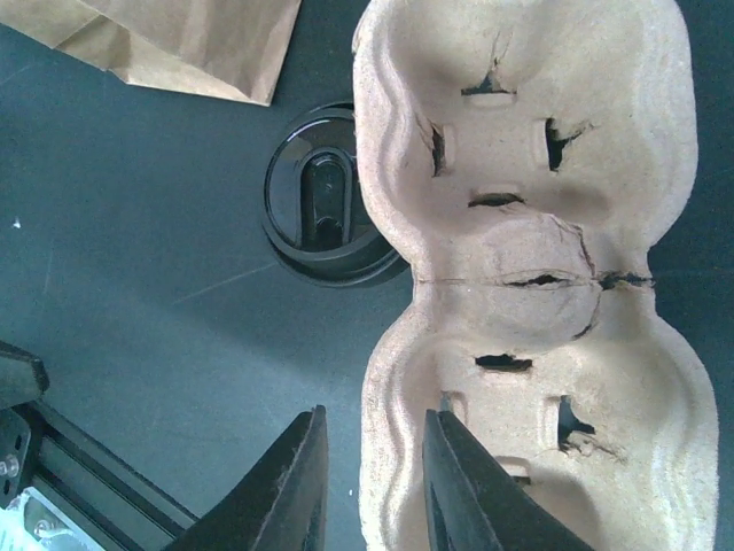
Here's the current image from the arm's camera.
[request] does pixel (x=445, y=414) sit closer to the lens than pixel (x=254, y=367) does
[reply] yes
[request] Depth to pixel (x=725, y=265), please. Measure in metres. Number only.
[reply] 0.165
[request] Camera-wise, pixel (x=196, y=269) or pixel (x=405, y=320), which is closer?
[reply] pixel (x=405, y=320)
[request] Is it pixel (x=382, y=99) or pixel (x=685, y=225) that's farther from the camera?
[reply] pixel (x=685, y=225)
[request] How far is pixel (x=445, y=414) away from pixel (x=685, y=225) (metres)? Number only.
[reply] 0.143
